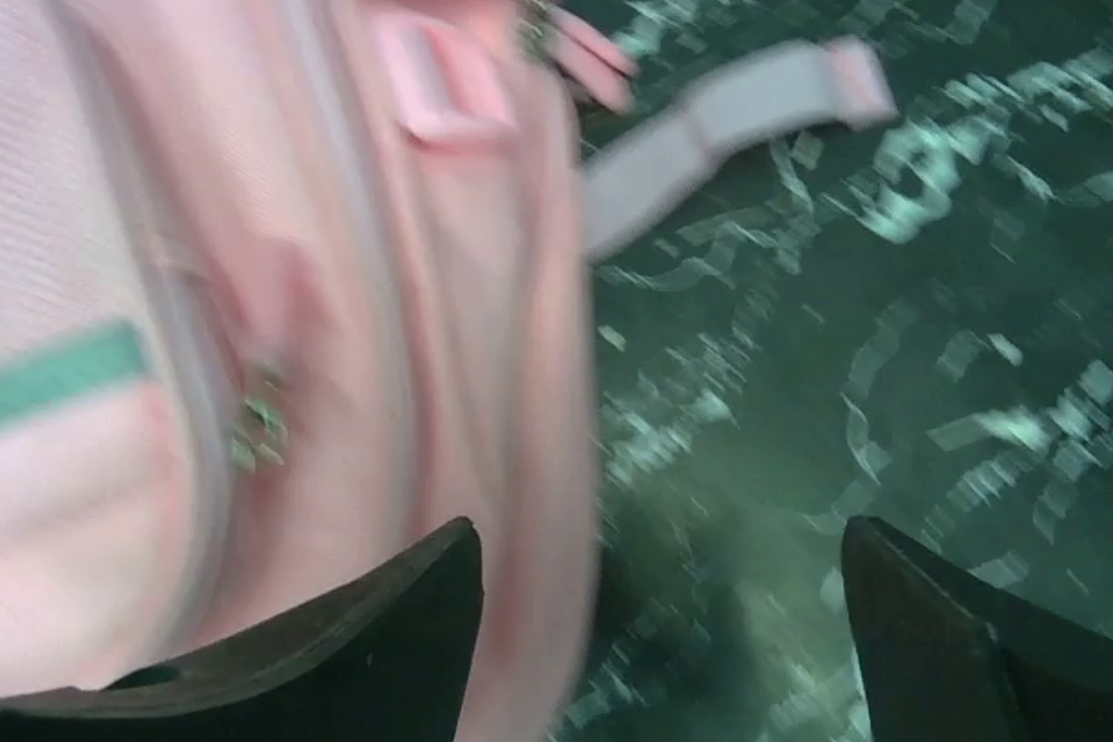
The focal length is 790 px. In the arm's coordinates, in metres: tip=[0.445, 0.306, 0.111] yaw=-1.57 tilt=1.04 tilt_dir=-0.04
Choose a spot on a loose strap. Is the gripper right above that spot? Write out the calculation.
Loose strap: at (722, 114)
Where the gripper would land: (646, 543)
Offset right in the image ~ 0.023 m
Offset up in the image ~ 0.132 m
Image right, in the arm's axes = (cos(yaw), sin(yaw)) = (cos(-1.57), sin(-1.57)) = (0.001, -1.000)
Image up, in the arm's axes = (-sin(yaw), cos(yaw)) = (1.000, 0.001)
Move = offset right * image right + offset up * image up = 0.023 * (0.001, -1.000) + 0.132 * (1.000, 0.001) = (0.132, -0.023) m
New position = tip + move = (0.445, 0.306) + (0.132, -0.023) = (0.577, 0.283) m
Length of the move = sqrt(0.132**2 + (-0.023)**2) = 0.134 m
Lined up (within 0.02 m)? 0.134 >= 0.02, so no
